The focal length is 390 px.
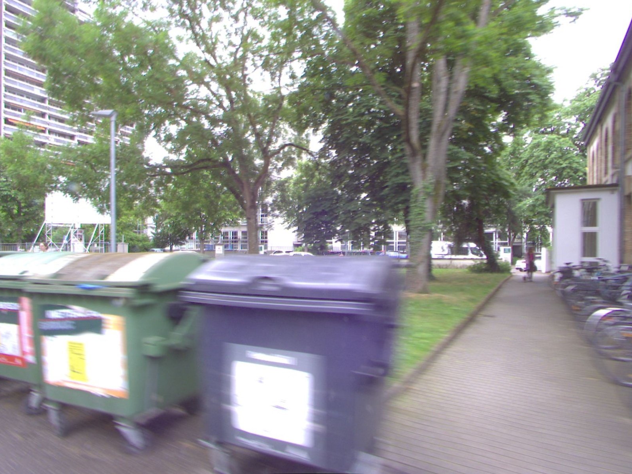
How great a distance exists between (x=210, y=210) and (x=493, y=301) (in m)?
16.4

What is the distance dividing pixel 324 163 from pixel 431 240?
41.9 feet

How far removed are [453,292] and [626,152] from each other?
26.2 feet

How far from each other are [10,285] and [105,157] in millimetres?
10378

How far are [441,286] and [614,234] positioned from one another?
6.59m

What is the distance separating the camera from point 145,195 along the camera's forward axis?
58.6 feet

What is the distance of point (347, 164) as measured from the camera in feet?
55.7

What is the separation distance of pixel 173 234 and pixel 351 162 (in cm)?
4213

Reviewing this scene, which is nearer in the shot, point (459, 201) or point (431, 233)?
point (431, 233)

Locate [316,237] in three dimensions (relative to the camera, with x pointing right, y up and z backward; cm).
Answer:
(6, -1, -2146)

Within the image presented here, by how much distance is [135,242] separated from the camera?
54828mm

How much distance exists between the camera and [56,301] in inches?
119

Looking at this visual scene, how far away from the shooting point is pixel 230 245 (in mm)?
60094

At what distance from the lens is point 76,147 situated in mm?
11593

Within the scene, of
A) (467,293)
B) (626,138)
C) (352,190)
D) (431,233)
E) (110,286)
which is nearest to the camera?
(110,286)

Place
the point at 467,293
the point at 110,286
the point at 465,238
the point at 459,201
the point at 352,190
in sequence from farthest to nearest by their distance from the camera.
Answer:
the point at 465,238 → the point at 459,201 → the point at 352,190 → the point at 467,293 → the point at 110,286

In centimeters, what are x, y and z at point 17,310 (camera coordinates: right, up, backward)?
(-274, -65, -354)

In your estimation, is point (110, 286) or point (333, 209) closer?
point (110, 286)

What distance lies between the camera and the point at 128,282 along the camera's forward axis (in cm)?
265

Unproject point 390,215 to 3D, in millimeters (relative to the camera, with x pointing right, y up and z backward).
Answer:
(2964, 835, -15473)

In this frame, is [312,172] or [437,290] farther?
[312,172]

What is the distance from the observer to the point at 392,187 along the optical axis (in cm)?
1553

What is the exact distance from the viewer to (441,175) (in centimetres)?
1145
